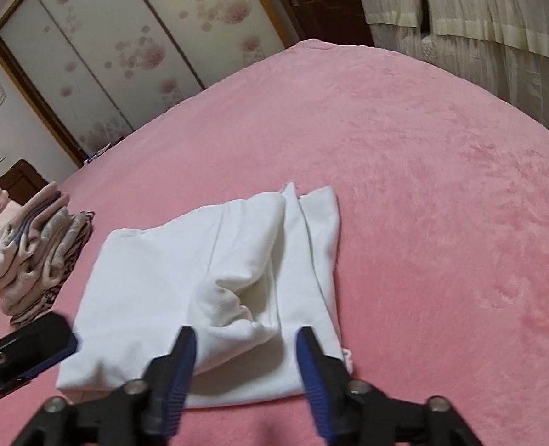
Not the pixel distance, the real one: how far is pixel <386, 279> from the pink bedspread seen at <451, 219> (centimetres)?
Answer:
7.5
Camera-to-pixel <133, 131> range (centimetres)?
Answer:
213.2
